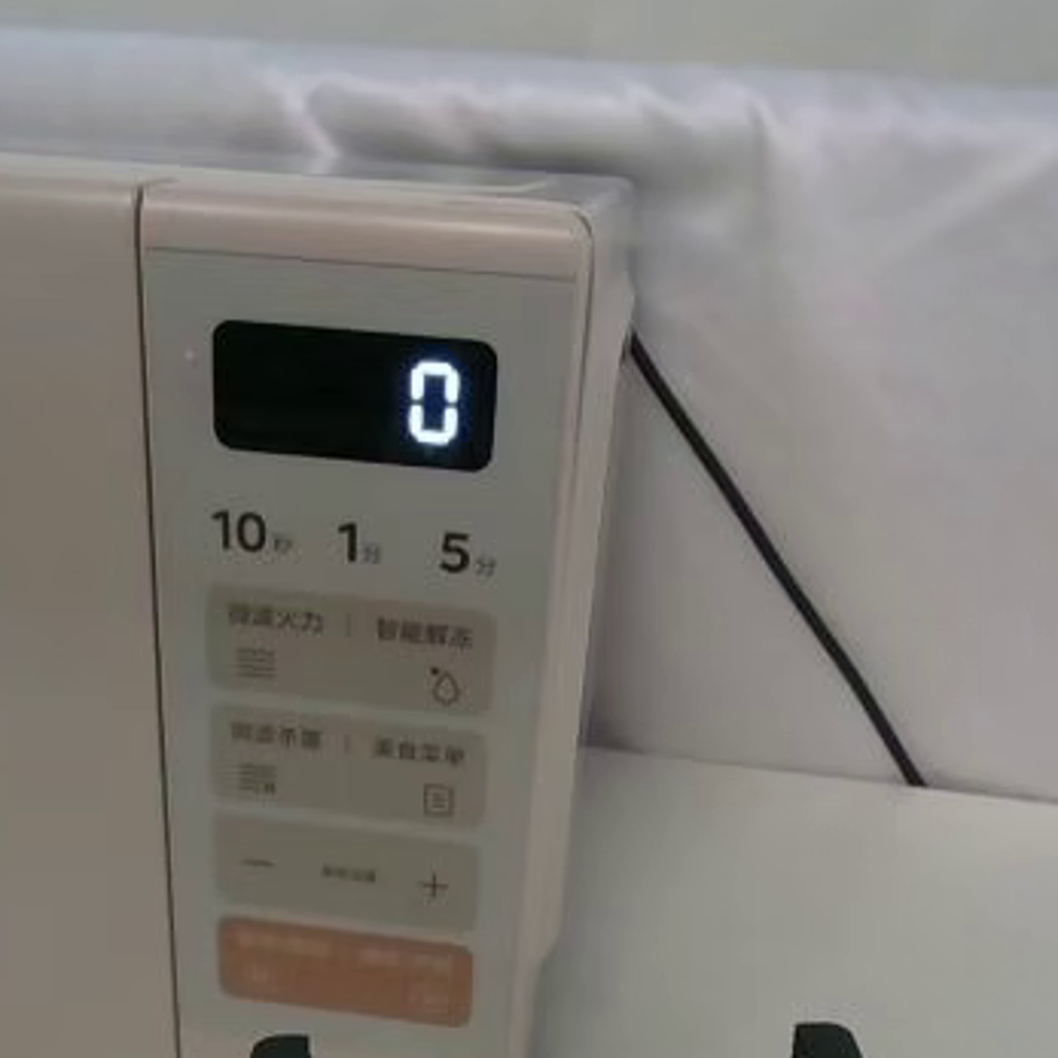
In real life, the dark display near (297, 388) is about 5.3 cm long.
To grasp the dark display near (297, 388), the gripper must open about 2.3 cm.
